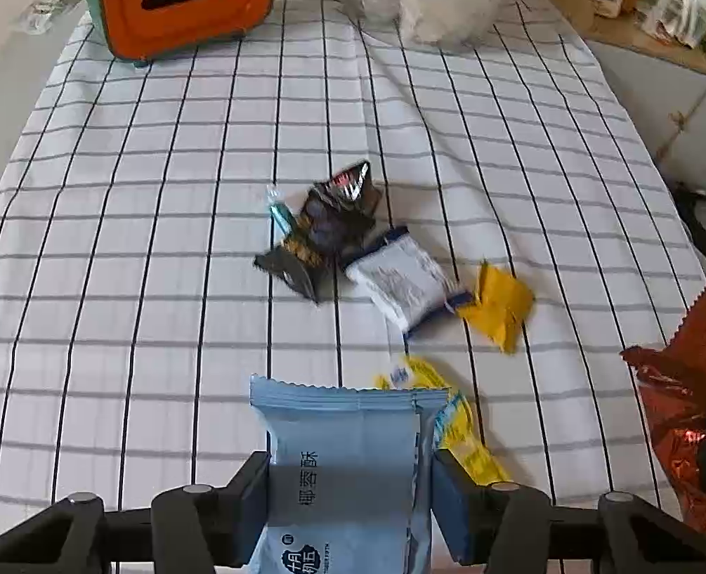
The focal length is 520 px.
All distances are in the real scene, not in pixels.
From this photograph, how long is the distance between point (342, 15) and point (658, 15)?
509 millimetres

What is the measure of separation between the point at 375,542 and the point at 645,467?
1.012 ft

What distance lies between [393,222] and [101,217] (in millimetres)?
240

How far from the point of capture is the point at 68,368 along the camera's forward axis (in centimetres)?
32.5

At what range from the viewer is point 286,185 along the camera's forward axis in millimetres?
434

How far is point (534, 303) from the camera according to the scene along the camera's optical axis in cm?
39.5

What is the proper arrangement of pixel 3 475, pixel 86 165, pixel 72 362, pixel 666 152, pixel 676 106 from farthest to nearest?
pixel 666 152, pixel 676 106, pixel 86 165, pixel 72 362, pixel 3 475

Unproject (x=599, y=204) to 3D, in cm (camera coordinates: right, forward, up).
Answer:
(24.2, 47.7, 8.5)

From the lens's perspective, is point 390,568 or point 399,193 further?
point 399,193

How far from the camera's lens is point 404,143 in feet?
1.570

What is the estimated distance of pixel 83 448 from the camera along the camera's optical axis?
0.977 ft

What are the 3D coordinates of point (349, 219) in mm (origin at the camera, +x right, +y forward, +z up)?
(-3, 378, 49)

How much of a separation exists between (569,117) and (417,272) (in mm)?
323

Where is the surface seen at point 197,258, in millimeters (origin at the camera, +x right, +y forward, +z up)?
(-116, 385, 23)

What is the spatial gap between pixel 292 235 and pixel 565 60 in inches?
19.72

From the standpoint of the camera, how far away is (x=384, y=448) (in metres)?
0.134

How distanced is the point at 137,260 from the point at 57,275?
0.067 meters

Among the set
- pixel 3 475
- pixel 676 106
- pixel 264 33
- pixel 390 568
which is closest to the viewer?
pixel 390 568

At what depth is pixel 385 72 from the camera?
538 millimetres

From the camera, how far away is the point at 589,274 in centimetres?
42.6

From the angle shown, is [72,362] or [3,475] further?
[72,362]

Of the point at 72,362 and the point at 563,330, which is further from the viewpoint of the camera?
the point at 563,330

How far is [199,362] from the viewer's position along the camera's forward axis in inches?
13.41
